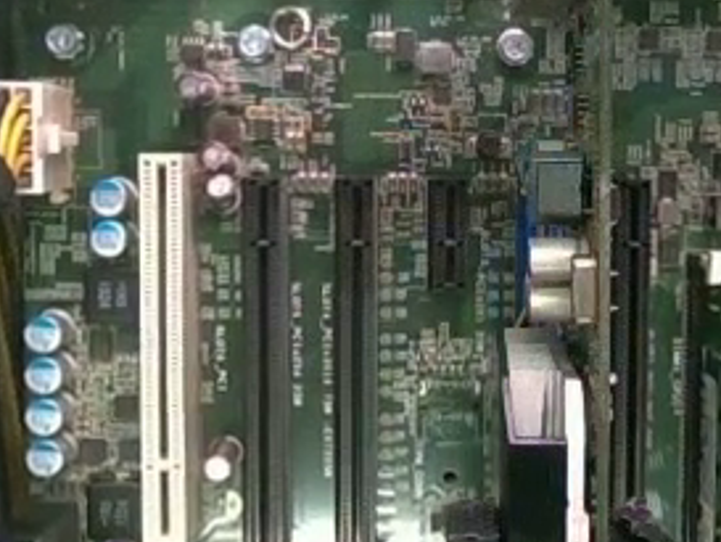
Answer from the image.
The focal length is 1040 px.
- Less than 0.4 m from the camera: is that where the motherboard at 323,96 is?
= yep
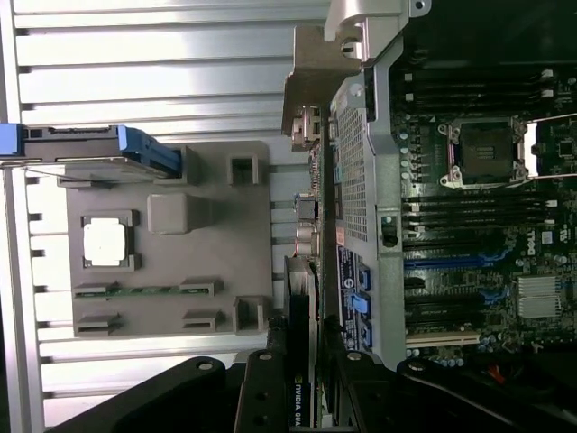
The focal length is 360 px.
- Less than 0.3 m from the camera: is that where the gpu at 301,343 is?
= yep
